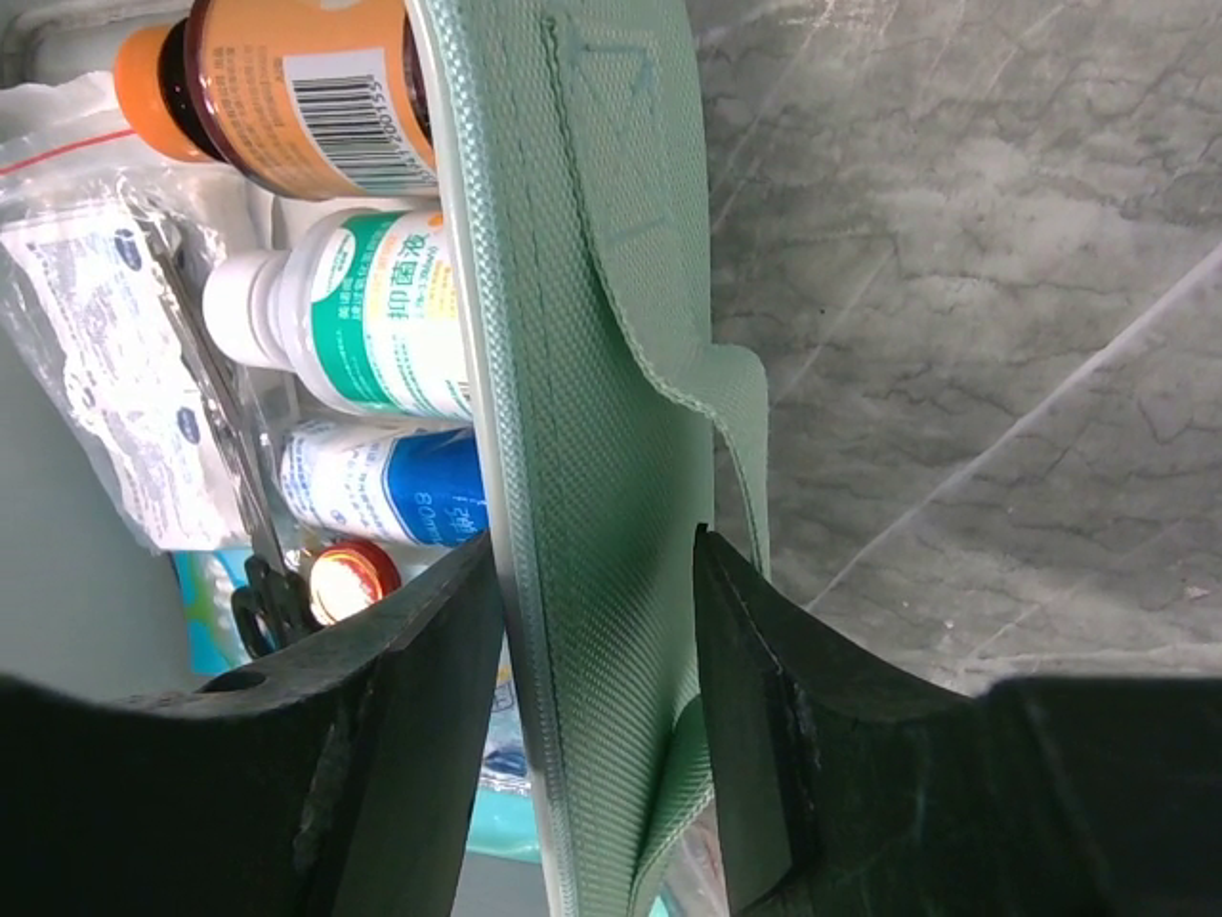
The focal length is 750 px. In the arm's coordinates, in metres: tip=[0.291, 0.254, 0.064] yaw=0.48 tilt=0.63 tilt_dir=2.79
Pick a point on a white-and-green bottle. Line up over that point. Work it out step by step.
White-and-green bottle: at (365, 316)
Where the gripper would land: (690, 459)
Offset right in the picture ≈ -0.046 m
Offset up in the picture ≈ 0.043 m
Picture right, in the arm's axes = (cos(yaw), sin(yaw)) = (cos(0.48), sin(0.48)) = (0.887, 0.462)
Picture up, in the arm's axes = (-sin(yaw), cos(yaw)) = (-0.462, 0.887)
Move = offset right · picture right + offset up · picture up = -0.046 · (0.887, 0.462) + 0.043 · (-0.462, 0.887) = (-0.061, 0.017) m
New position = tip + move = (0.291, 0.254) + (-0.061, 0.017) = (0.230, 0.271) m
Distance to move = √((-0.061)² + 0.017²) = 0.063 m
Lined up already (within 0.02 m)? 0.063 ≥ 0.02, so no
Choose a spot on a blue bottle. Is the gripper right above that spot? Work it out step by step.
Blue bottle: at (384, 484)
Where the gripper would land: (690, 459)
Offset right in the picture ≈ -0.060 m
Offset up in the picture ≈ -0.001 m
Picture right, in the arm's axes = (cos(yaw), sin(yaw)) = (cos(0.48), sin(0.48)) = (0.887, 0.462)
Picture up, in the arm's axes = (-sin(yaw), cos(yaw)) = (-0.462, 0.887)
Move = offset right · picture right + offset up · picture up = -0.060 · (0.887, 0.462) + (-0.001) · (-0.462, 0.887) = (-0.053, -0.029) m
New position = tip + move = (0.291, 0.254) + (-0.053, -0.029) = (0.238, 0.225) m
Distance to move = √((-0.053)² + (-0.029)²) = 0.060 m
Lined up (within 0.02 m)? 0.060 ≥ 0.02, so no
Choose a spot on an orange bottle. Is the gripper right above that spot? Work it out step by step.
Orange bottle: at (289, 86)
Where the gripper would land: (690, 459)
Offset right in the picture ≈ -0.052 m
Offset up in the picture ≈ 0.084 m
Picture right, in the arm's axes = (cos(yaw), sin(yaw)) = (cos(0.48), sin(0.48)) = (0.887, 0.462)
Picture up, in the arm's axes = (-sin(yaw), cos(yaw)) = (-0.462, 0.887)
Move = offset right · picture right + offset up · picture up = -0.052 · (0.887, 0.462) + 0.084 · (-0.462, 0.887) = (-0.085, 0.050) m
New position = tip + move = (0.291, 0.254) + (-0.085, 0.050) = (0.206, 0.304) m
Distance to move = √((-0.085)² + 0.050²) = 0.099 m
Lined up (within 0.02 m)? 0.099 ≥ 0.02, so no
